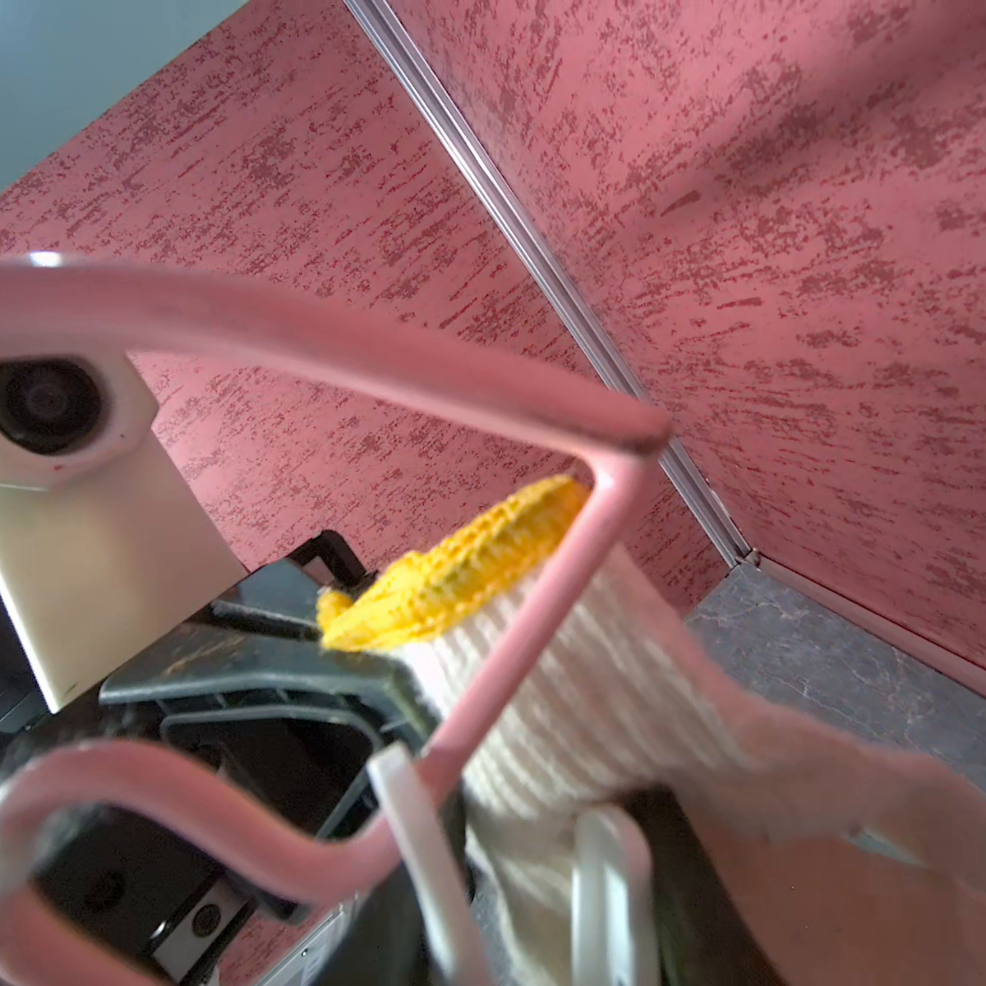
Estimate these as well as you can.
Distance from the fingertips to the white clip: 1 inch.
